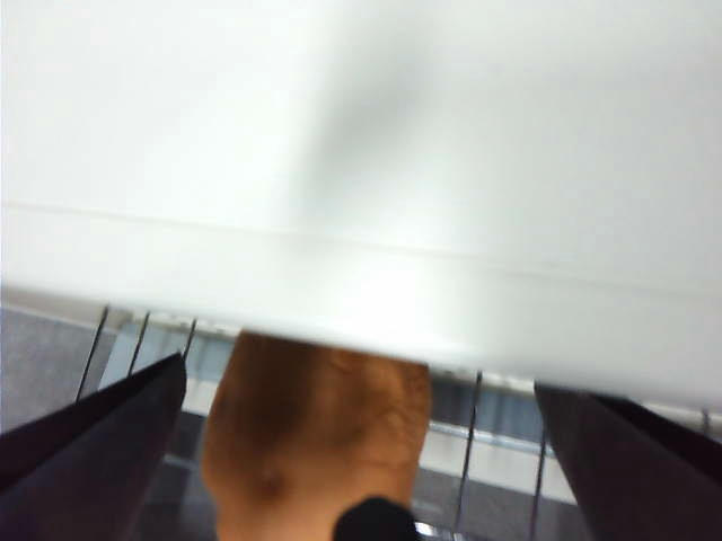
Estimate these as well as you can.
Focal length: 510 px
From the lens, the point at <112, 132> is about three inches away.
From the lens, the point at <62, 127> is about three inches away.
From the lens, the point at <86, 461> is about three inches away.
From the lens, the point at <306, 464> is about five inches away.
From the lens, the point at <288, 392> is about five inches away.
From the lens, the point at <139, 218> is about three inches away.
